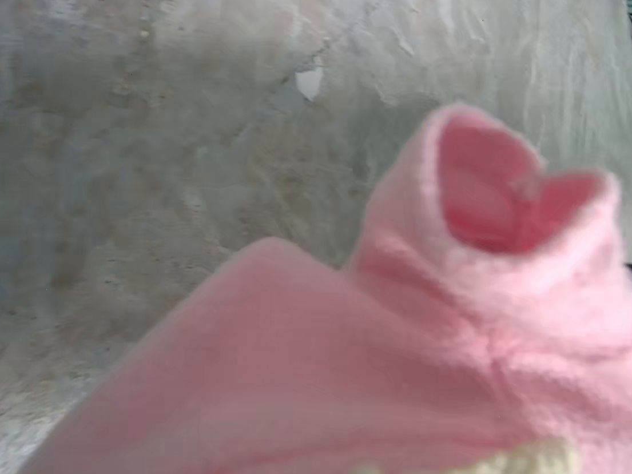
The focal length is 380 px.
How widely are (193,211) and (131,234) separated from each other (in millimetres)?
25

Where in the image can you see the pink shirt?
(370, 375)

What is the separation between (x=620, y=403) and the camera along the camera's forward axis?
0.227ft

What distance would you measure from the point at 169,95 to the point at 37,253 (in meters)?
0.076

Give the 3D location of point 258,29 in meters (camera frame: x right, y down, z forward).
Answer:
(-0.028, -0.099, 0.201)

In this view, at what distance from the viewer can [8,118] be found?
6.09 inches

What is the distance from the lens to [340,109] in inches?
8.86

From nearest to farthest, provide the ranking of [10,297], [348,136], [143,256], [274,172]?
[10,297], [143,256], [274,172], [348,136]

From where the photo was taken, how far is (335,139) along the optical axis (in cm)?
22.3

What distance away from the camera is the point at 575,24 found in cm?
38.8

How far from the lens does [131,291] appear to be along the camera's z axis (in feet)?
0.564

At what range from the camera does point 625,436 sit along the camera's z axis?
0.230 ft

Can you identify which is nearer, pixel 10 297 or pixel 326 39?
pixel 10 297

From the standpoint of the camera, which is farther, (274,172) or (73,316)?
(274,172)

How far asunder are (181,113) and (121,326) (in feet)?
0.287

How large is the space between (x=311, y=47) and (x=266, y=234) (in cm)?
10.2

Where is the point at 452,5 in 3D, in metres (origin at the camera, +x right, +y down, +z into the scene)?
(0.106, -0.167, 0.279)

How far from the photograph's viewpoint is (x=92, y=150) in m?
0.167
